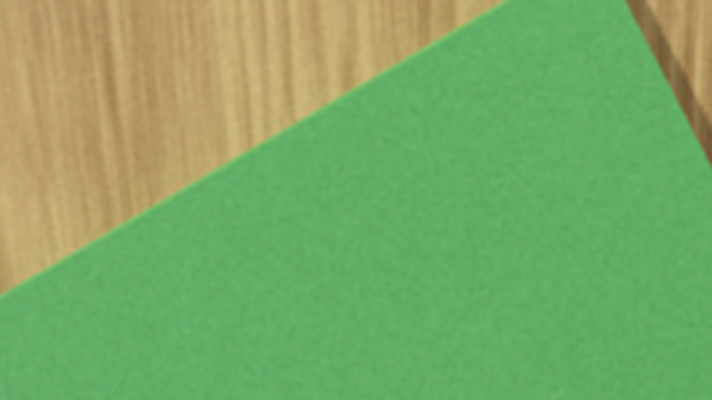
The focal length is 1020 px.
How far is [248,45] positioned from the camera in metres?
0.104

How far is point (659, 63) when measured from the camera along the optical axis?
0.338ft

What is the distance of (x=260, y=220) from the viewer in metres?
0.105

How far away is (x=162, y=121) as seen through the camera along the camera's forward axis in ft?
0.350
